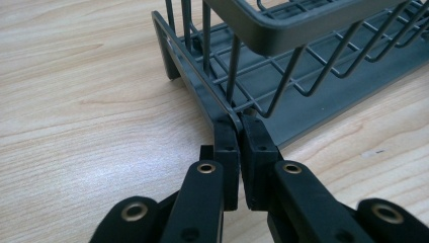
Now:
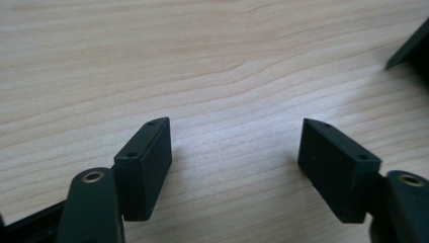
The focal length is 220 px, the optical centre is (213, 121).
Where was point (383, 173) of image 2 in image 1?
on the gripper
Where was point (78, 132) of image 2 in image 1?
out of view
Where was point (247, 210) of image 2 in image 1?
out of view
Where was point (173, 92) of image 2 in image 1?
out of view
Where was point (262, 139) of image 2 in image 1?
out of view
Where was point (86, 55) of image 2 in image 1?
out of view
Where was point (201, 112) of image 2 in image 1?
out of view
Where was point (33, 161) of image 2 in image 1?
out of view
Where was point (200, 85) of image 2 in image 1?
out of view
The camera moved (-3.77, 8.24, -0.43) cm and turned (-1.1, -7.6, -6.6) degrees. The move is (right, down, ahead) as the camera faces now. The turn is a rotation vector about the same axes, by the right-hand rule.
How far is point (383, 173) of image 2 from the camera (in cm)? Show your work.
In image 1: it moves with the camera, so can't triangulate
Depth by eye ≈ 10.3 cm
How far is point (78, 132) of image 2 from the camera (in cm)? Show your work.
In image 1: out of view, so can't triangulate
Depth by eye ≈ 11.4 cm
